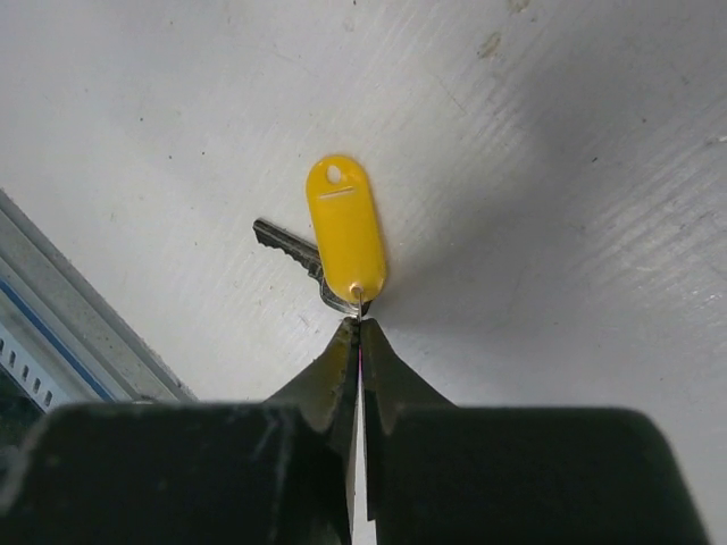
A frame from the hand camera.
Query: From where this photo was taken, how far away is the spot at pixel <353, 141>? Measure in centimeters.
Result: around 13.8 centimeters
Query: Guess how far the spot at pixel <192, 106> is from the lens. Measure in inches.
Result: around 6.2 inches
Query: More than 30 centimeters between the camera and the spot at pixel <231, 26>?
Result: no
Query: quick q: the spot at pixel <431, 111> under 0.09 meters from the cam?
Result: no
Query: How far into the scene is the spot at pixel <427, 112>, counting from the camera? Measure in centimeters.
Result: around 12.7 centimeters
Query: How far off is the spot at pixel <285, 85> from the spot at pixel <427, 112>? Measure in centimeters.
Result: around 4.8 centimeters
